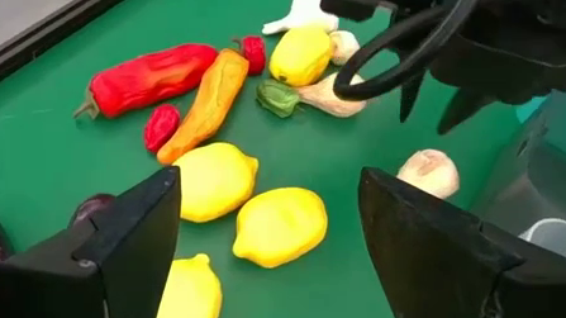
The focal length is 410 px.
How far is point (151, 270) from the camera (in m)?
0.08
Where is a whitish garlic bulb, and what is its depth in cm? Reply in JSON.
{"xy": [428, 171], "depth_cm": 31.5}
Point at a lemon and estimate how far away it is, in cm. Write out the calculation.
Pixel: (283, 217)
Endpoints: (235, 243), (325, 208)
Apparent size = sqrt((325 - 235)^2 + (243 - 208)^2) = 97 px
True size ≈ 6.5 cm
Depth = focal length * true size / apparent size = 410 * 6.5 / 97 = 27.5 cm
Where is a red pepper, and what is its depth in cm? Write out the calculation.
Pixel: (161, 74)
Endpoints: (86, 100), (216, 56)
Apparent size = sqrt((216 - 86)^2 + (100 - 56)^2) = 137 px
True size ≈ 11.5 cm
Depth = focal length * true size / apparent size = 410 * 11.5 / 137 = 34.4 cm
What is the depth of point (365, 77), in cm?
39.5
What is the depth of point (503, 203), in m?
0.27
